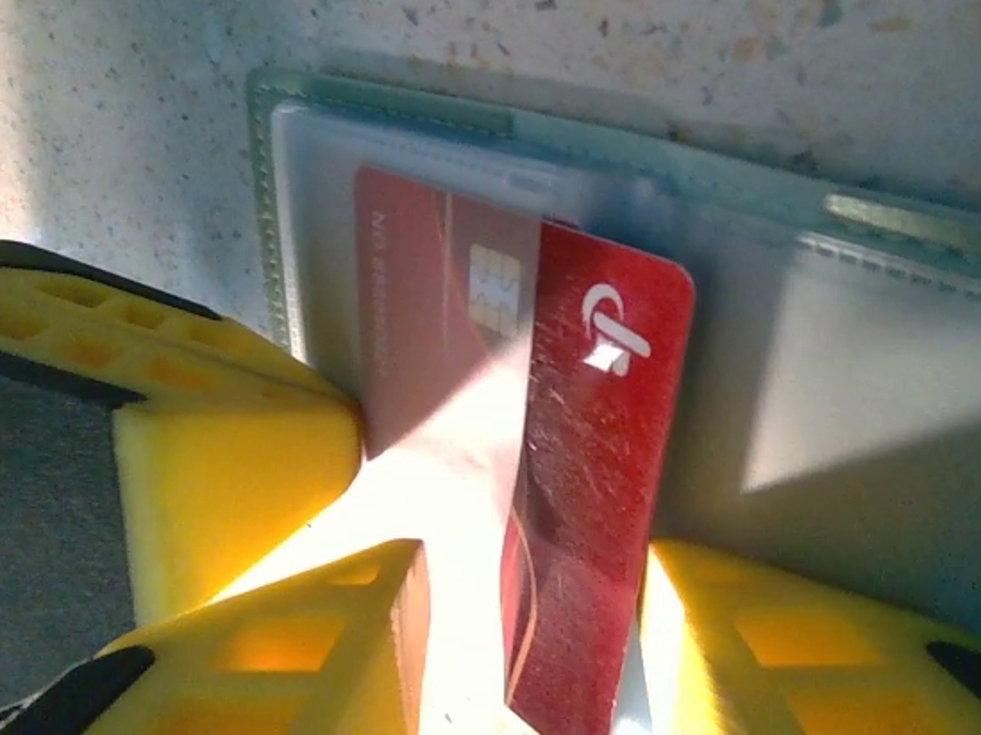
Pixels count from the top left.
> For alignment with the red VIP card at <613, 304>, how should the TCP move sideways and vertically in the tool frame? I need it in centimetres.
right by 0.9 centimetres and up by 3.8 centimetres
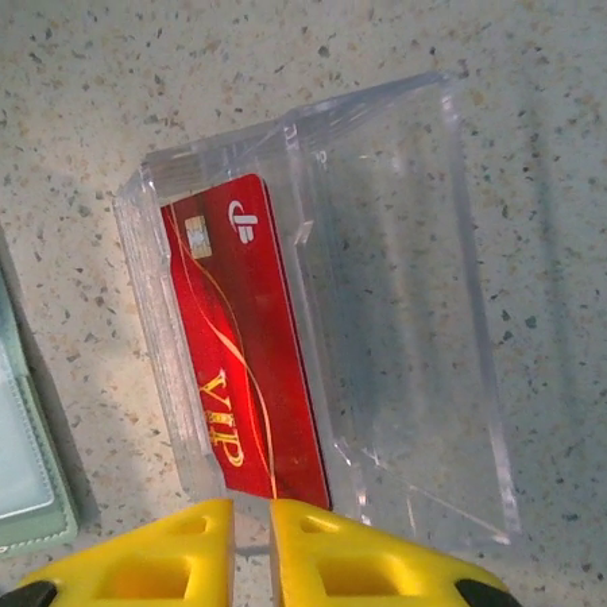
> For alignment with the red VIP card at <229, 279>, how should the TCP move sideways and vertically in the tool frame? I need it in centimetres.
left by 0.5 centimetres and up by 2.3 centimetres
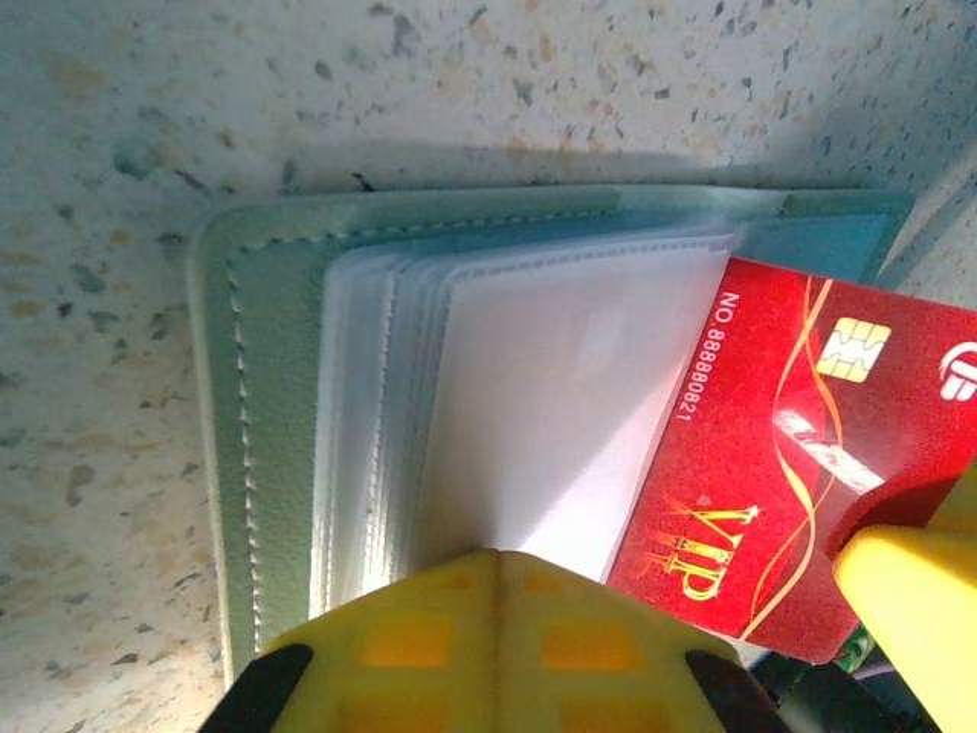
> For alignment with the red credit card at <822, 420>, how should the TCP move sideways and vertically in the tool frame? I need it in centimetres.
right by 5.7 centimetres and up by 1.7 centimetres
